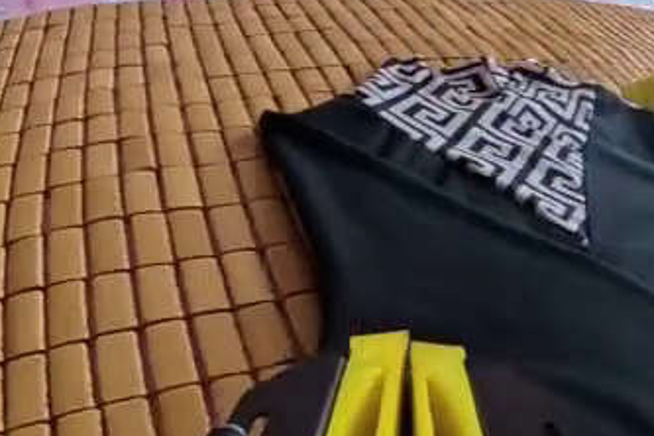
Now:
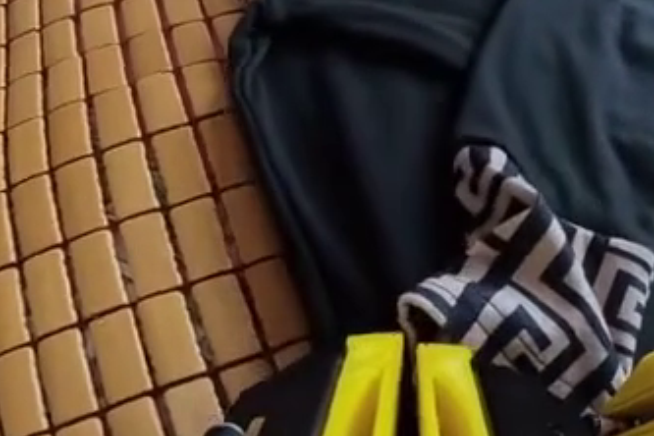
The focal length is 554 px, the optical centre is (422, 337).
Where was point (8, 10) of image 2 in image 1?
[7, 311]
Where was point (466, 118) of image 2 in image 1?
out of view
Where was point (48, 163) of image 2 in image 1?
out of view
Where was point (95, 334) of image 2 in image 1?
out of view
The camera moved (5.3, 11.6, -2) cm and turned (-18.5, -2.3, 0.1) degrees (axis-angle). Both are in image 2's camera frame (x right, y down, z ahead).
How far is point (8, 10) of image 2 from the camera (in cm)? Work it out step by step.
Match in image 1: (7, 311)
Lens distortion: too large to triangulate
Depth by eye ≈ 25.8 cm
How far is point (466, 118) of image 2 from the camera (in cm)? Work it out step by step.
Match in image 1: out of view, so can't triangulate
Depth by eye ≈ 26.6 cm
